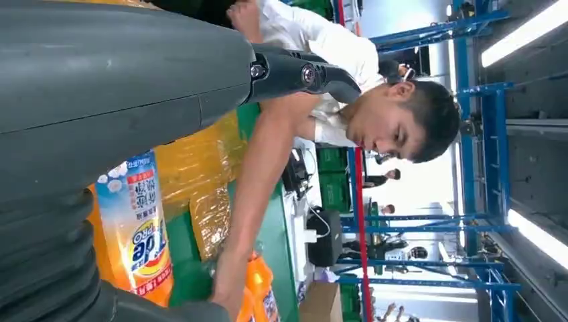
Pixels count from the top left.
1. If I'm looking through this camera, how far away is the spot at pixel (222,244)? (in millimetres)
560 mm.
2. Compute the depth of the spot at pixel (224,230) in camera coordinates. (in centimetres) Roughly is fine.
57 cm.
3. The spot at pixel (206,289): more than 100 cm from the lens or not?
Nope.
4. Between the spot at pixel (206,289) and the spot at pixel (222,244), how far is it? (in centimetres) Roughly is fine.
8 cm.
